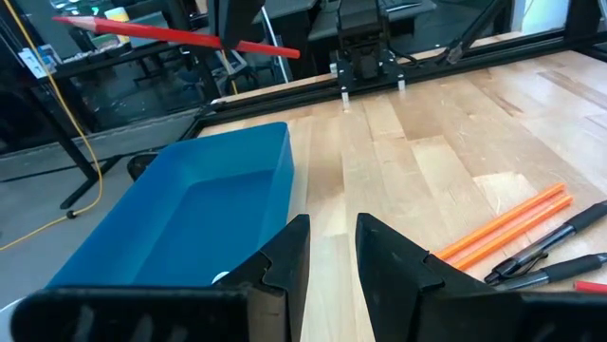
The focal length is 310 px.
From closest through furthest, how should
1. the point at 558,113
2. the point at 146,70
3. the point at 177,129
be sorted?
the point at 558,113 < the point at 177,129 < the point at 146,70

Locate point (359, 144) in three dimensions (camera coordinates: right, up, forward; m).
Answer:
(0.078, 0.042, 0.446)

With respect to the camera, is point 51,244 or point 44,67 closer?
point 44,67

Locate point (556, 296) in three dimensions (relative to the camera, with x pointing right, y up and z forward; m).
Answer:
(0.029, -0.014, 0.035)

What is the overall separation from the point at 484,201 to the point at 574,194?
0.076 metres

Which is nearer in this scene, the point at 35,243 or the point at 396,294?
the point at 396,294

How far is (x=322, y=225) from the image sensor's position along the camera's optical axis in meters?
0.329

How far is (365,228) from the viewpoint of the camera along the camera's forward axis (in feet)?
0.303

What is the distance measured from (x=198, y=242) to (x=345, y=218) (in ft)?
0.560

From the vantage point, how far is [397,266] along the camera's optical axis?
0.226 ft

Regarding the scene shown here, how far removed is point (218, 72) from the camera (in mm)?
2462

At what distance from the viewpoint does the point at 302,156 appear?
18.01 inches

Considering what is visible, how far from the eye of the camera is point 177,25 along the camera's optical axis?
951 mm

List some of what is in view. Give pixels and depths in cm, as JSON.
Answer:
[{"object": "blue bin", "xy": [190, 218], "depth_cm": 39.5}]

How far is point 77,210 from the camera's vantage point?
219.7 centimetres

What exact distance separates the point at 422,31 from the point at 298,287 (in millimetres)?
960

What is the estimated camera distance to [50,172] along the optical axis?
115.09 inches

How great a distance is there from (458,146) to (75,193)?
283.2 cm
